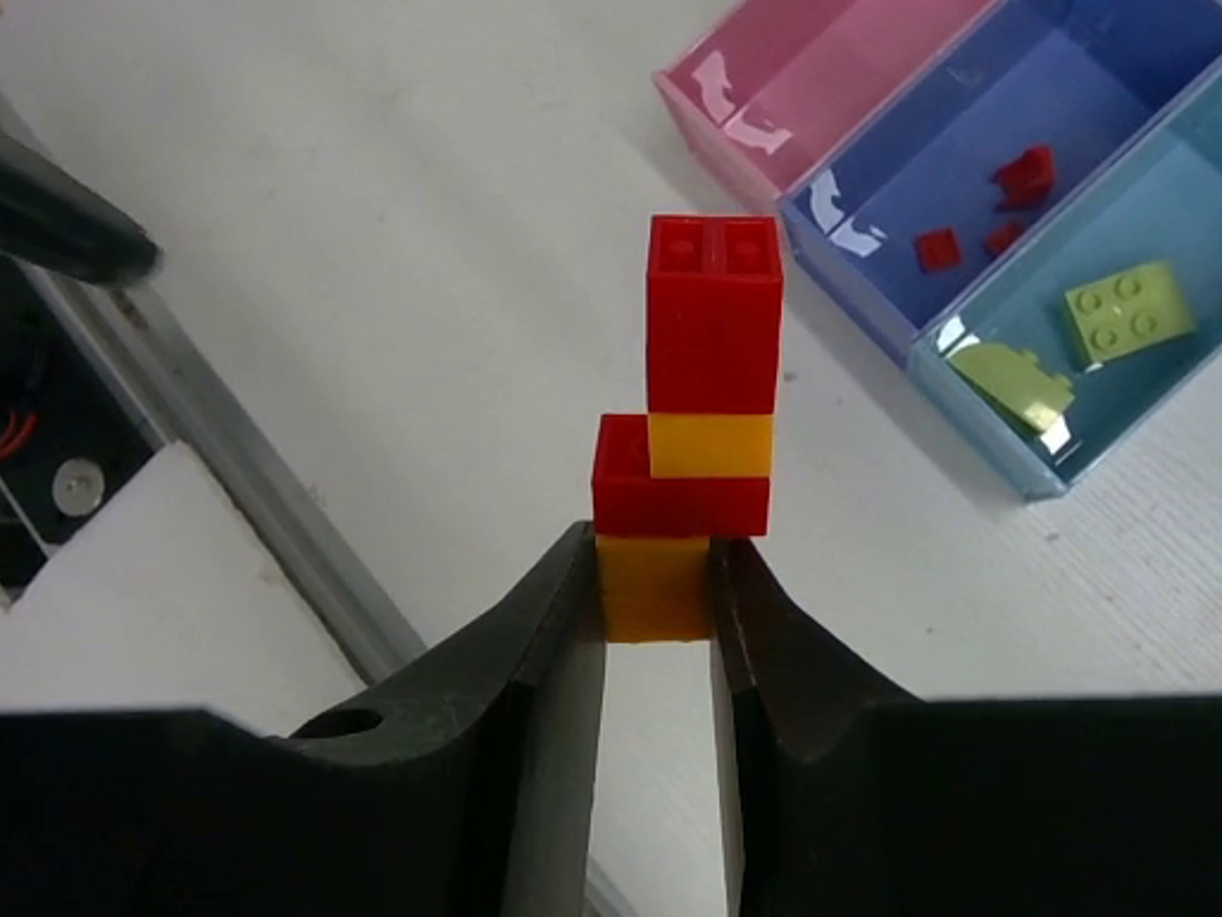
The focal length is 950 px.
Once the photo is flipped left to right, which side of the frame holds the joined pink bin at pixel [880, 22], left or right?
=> left
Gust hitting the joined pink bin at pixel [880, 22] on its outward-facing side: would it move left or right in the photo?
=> left
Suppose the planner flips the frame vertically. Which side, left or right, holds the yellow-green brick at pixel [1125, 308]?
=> right
